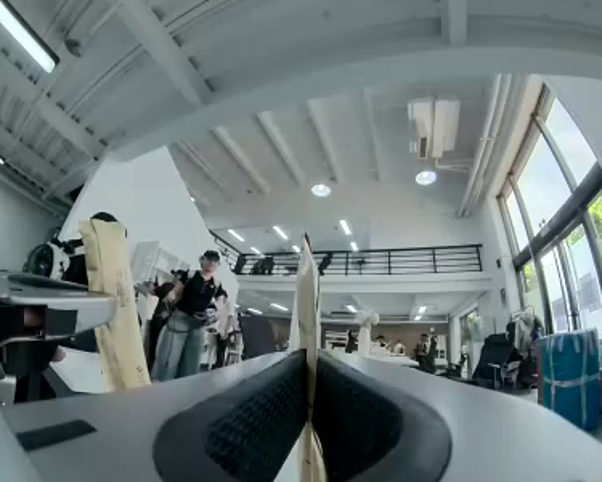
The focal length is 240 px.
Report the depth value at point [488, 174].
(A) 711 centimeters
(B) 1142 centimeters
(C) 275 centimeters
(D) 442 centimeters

(D)

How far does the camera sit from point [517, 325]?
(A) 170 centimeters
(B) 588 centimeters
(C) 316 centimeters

(C)

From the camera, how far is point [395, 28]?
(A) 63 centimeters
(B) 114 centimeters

(B)

